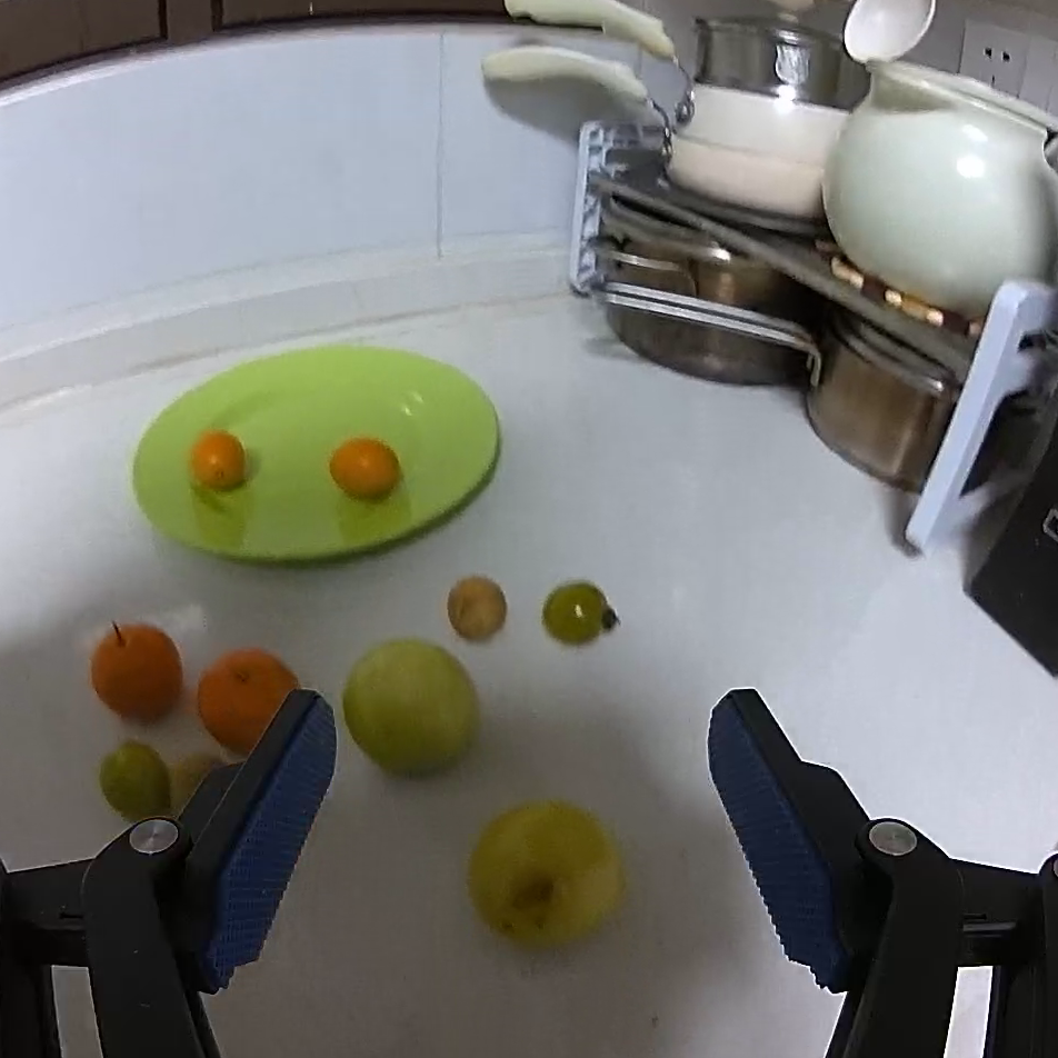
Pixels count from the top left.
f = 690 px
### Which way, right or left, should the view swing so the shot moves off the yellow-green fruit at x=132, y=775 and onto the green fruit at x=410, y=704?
Right

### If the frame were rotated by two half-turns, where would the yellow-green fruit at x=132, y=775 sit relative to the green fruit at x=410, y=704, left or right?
Left

